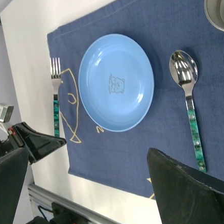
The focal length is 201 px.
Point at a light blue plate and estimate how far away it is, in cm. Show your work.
Position in the image: (116, 83)
Opposite edges: (116, 34), (116, 130)
Size in the image = 130 - 34 = 96 px
True size ~ 19.7 cm
Distance from the camera = focal length * true size / size in the image = 201 * 19.7 / 96 = 41.2 cm
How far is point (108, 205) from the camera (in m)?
0.547
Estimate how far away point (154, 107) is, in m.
0.383
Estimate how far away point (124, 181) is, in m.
0.483
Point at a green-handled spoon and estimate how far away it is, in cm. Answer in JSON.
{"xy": [189, 100], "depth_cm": 33.2}
